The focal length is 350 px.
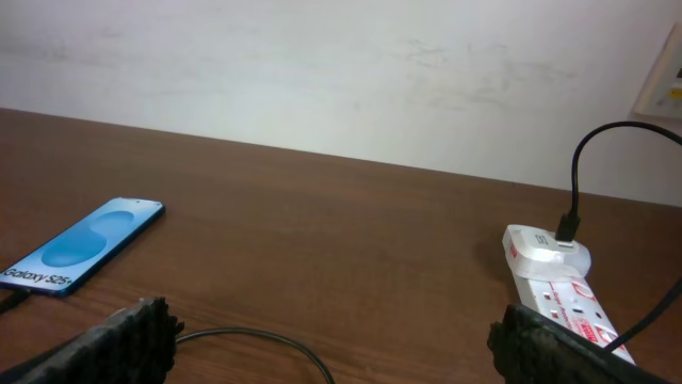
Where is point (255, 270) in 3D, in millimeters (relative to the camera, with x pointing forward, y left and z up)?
(359, 86, -83)

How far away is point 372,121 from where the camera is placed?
0.601 meters

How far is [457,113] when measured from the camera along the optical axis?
568 mm

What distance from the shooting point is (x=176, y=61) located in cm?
61.9

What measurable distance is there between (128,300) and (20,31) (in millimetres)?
669

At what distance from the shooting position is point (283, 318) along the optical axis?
1.008ft

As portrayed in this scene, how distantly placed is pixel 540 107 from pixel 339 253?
0.402m

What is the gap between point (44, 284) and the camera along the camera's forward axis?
309 mm

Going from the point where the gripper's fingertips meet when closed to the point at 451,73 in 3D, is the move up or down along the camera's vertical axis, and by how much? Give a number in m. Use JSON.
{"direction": "up", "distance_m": 0.219}

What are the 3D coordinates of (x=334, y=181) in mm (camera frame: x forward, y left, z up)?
(552, 6, 14)

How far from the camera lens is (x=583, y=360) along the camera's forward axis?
67 mm

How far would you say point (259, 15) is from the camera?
0.557m

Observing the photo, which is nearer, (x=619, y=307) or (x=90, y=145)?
(x=619, y=307)

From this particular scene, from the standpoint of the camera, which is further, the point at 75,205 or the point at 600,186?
the point at 600,186

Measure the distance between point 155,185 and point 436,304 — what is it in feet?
1.359

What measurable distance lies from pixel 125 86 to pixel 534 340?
77.7cm

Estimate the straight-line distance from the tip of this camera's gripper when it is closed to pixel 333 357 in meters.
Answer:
0.207

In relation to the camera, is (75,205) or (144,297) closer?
(144,297)

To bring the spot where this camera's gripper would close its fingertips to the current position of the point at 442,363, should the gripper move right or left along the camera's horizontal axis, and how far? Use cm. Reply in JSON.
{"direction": "right", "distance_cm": 8.5}

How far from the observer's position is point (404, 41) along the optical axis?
53.3cm

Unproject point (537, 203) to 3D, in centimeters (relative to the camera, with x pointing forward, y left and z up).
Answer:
(53.7, -31.2, -2.0)

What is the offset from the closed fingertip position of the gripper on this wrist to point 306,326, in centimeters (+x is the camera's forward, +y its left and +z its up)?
(20.6, 2.7, -8.4)

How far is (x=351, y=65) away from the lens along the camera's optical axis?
0.565 meters

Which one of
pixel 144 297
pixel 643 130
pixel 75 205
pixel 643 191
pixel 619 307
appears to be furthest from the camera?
pixel 643 191

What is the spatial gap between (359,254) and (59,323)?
0.924ft

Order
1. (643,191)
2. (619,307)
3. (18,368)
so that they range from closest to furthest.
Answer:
1. (18,368)
2. (619,307)
3. (643,191)

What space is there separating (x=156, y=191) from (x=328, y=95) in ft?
1.023
